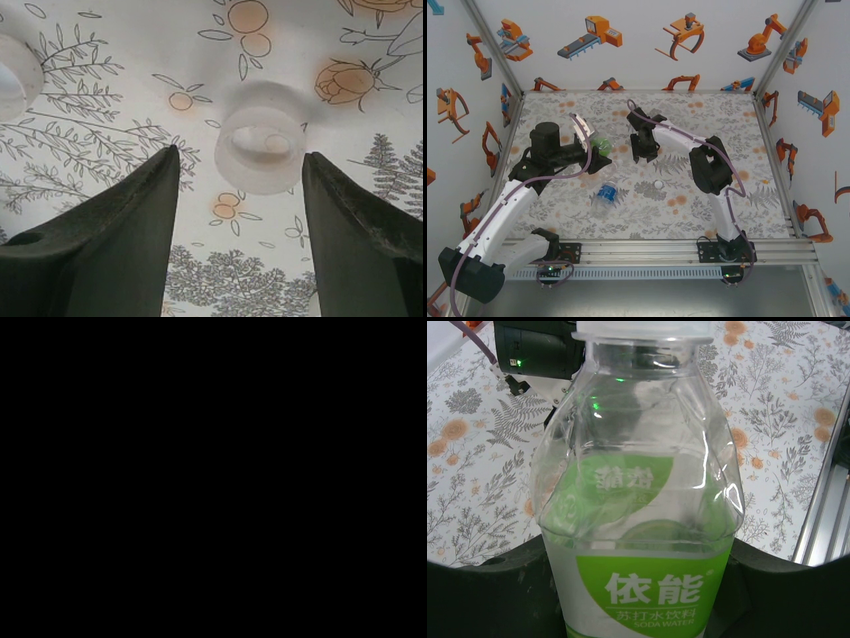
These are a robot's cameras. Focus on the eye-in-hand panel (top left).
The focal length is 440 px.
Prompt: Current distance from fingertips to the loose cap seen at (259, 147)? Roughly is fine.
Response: It's 0.02 m.

